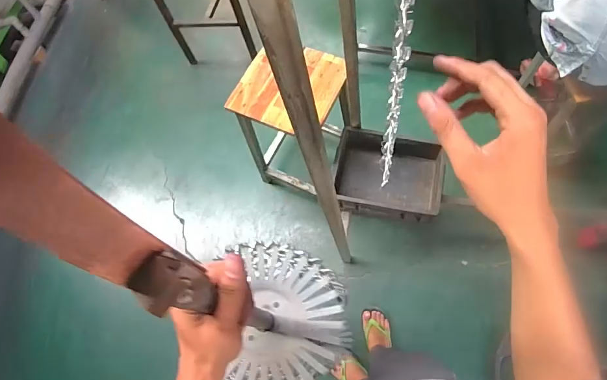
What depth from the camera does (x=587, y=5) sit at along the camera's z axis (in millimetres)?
762

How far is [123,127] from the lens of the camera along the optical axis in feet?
6.42

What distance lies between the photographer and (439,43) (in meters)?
1.68

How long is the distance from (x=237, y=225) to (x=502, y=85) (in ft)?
5.05

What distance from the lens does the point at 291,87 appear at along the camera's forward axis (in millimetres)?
426

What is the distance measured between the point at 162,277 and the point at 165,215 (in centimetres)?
163.7

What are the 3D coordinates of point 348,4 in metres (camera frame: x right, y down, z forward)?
(0.090, -0.388, 0.772)

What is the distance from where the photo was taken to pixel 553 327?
304 mm

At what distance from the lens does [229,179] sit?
1.79 metres

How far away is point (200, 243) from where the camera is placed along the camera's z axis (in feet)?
5.55

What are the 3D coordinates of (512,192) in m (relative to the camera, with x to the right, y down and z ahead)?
(0.155, 0.004, 0.270)

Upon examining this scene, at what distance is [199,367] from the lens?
32.1 centimetres

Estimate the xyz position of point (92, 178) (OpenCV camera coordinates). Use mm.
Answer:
(-1102, -41, 1885)

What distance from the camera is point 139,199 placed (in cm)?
180.8
